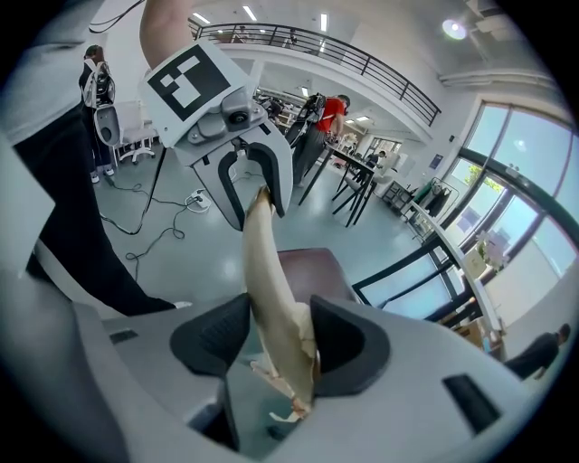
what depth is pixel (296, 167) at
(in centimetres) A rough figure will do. 168
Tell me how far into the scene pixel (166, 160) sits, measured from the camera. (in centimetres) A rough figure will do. 132
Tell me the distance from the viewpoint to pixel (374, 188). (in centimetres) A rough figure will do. 135
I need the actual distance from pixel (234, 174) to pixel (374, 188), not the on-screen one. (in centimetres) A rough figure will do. 169
